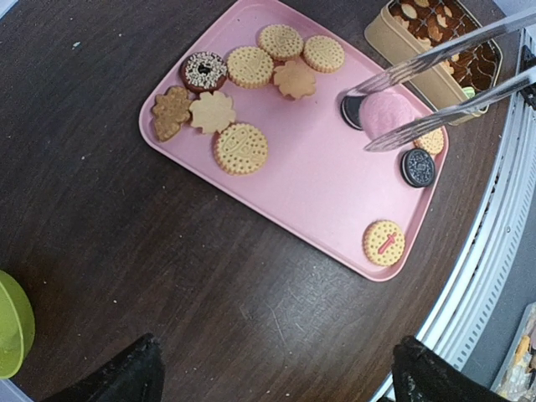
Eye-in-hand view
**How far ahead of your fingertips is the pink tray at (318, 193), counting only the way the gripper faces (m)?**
Estimated 0.192 m.

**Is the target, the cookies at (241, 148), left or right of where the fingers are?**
Pretty sure it's left.

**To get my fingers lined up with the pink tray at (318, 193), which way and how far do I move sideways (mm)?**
Looks like 39 mm right.

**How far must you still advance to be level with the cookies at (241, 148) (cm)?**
I'd say 18.6 cm.

